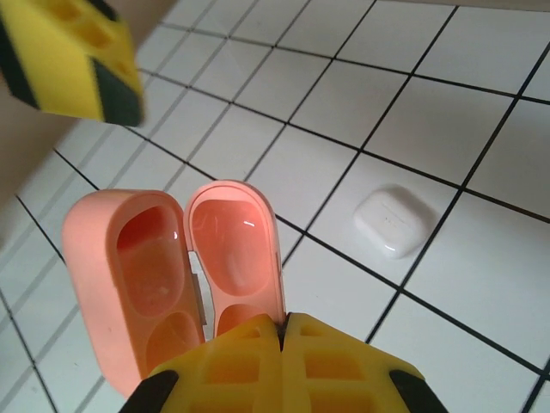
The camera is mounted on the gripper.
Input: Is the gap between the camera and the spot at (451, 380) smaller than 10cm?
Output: No.
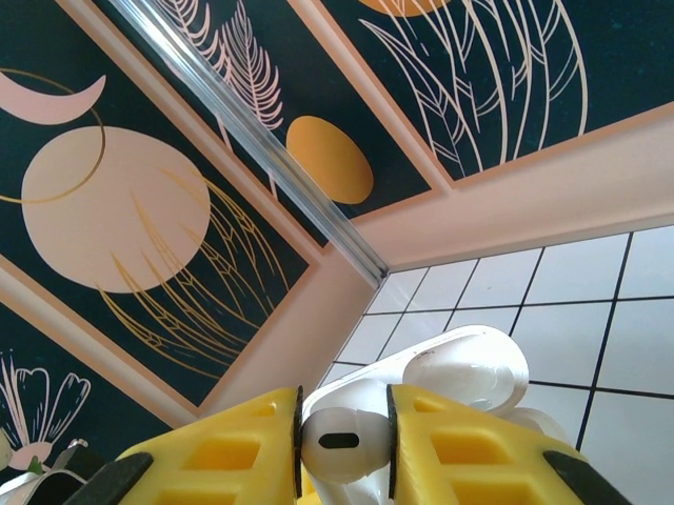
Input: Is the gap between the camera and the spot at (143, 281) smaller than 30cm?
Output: No.
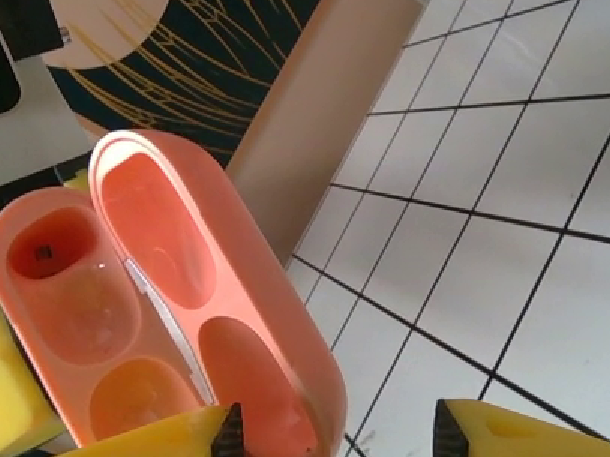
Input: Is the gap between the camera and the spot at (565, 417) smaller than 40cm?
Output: Yes.
